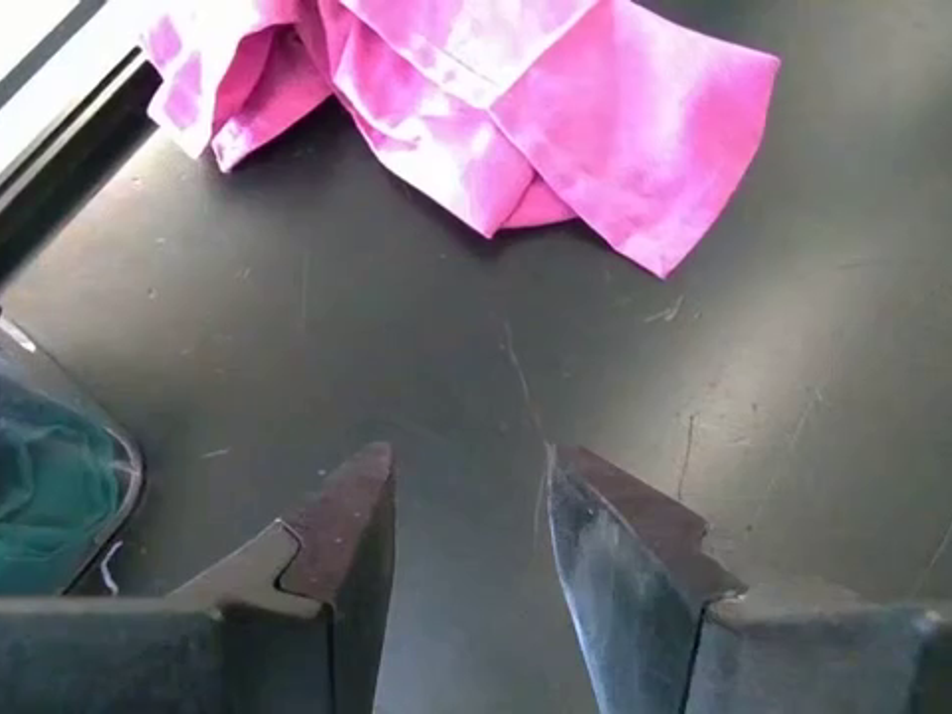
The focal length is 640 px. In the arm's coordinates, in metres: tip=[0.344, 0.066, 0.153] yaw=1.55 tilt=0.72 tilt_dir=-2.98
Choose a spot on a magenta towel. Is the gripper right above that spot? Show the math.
Magenta towel: pixel (475, 100)
Spot straight below the gripper: (513, 550)
Offset right in the picture: about -0.005 m
Offset up in the picture: about 0.187 m
Picture right, in the arm's axes = (cos(yaw), sin(yaw)) = (cos(1.55), sin(1.55)) = (0.021, 1.000)
Picture up, in the arm's axes = (-sin(yaw), cos(yaw)) = (-1.000, 0.021)
Move = offset right * picture right + offset up * picture up = -0.005 * (0.021, 1.000) + 0.187 * (-1.000, 0.021) = (-0.187, -0.001) m
New position = tip + move = (0.344, 0.066) + (-0.187, -0.001) = (0.157, 0.065) m
Distance to move = sqrt((-0.187)^2 + (-0.001)^2) = 0.187 m
Lined up (within 0.02 m)? 0.187 >= 0.02, so no
